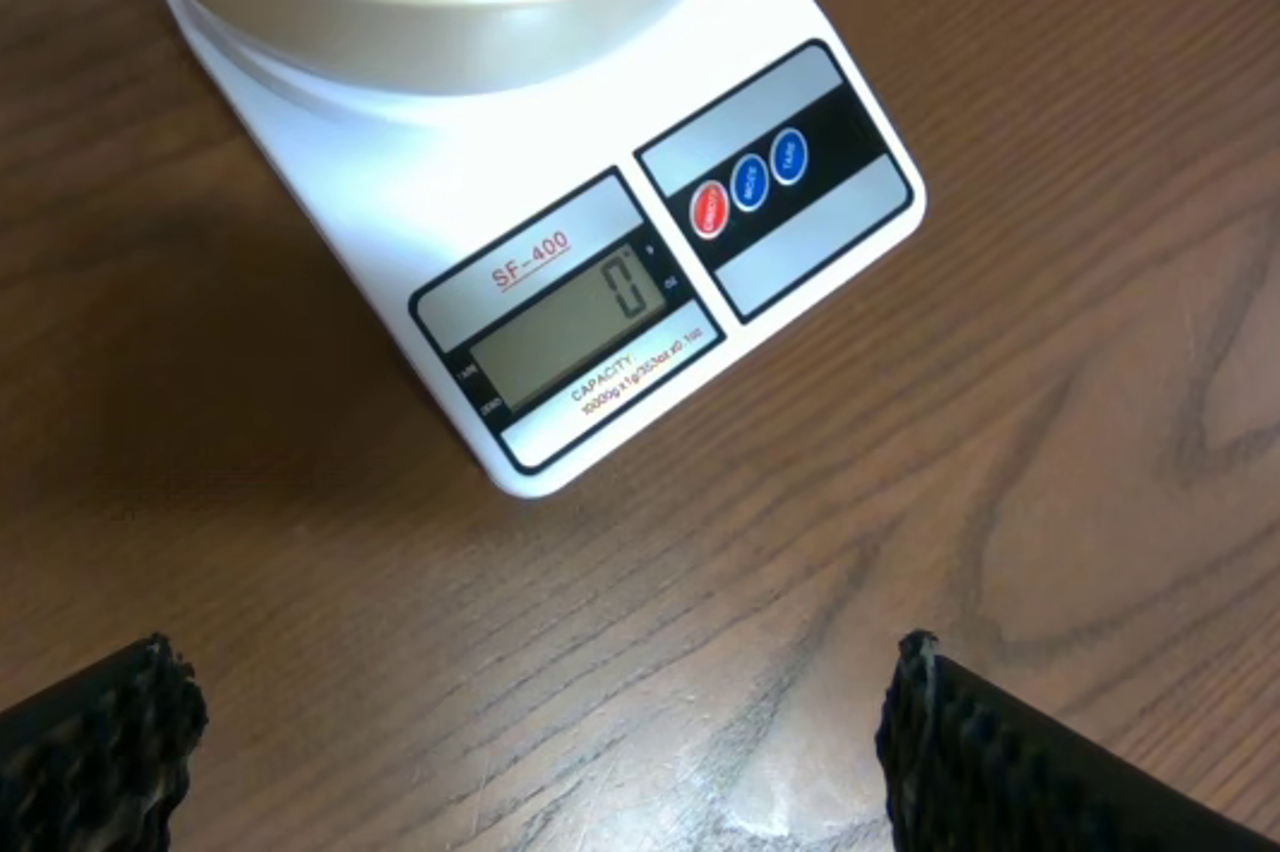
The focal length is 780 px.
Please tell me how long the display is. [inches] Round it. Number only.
2
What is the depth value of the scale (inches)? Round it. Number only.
8
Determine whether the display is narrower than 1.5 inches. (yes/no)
Yes
